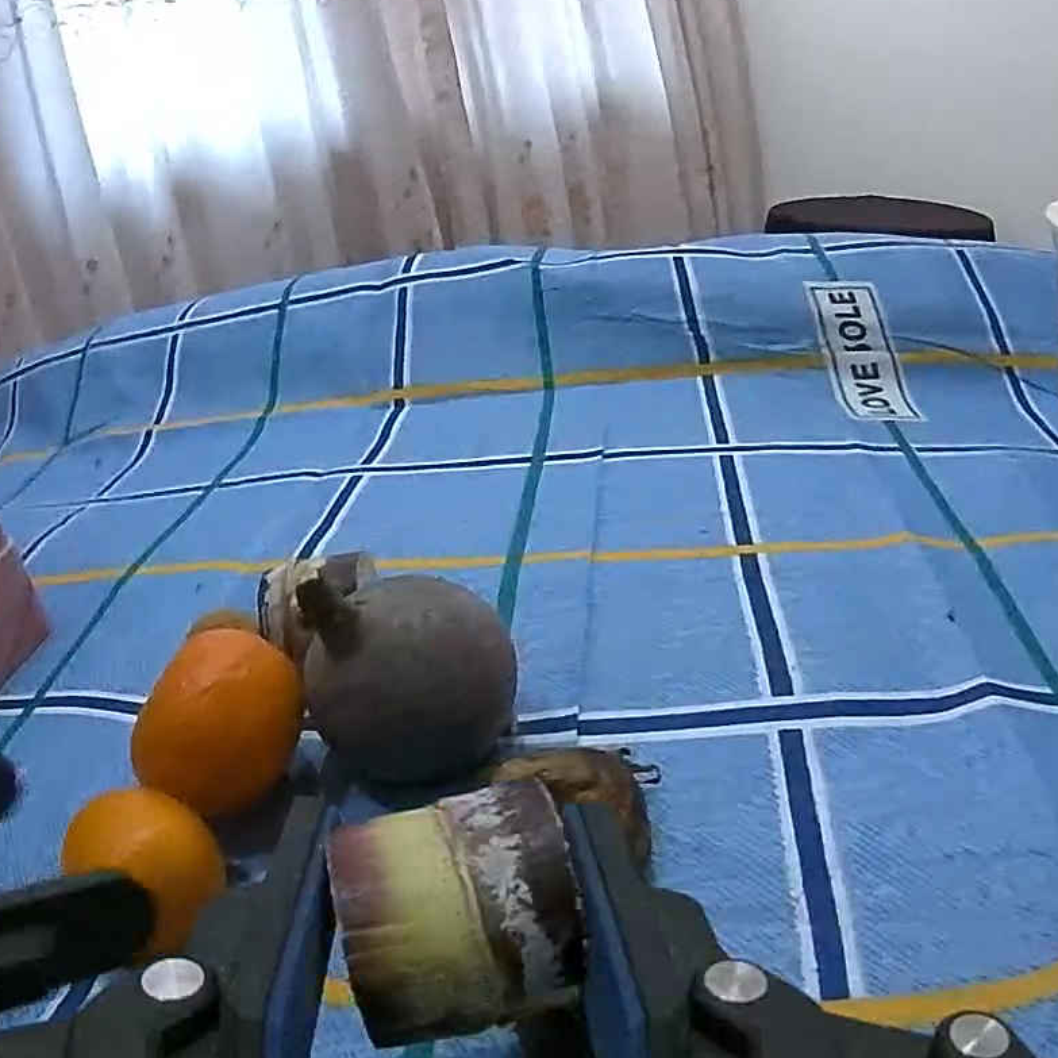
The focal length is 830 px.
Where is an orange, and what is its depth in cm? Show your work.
Location: (220, 716)
Opposite edges: (155, 686), (291, 756)
Size in pixels = √((291 − 155)² + (756 − 686)²) = 153 px
Physical size ≈ 3.6 cm
Depth = focal length × physical size / size in pixels = 830 × 3.6 / 153 = 19.5 cm
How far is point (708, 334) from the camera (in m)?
0.370
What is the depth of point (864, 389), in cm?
34.0
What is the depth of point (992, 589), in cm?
20.5
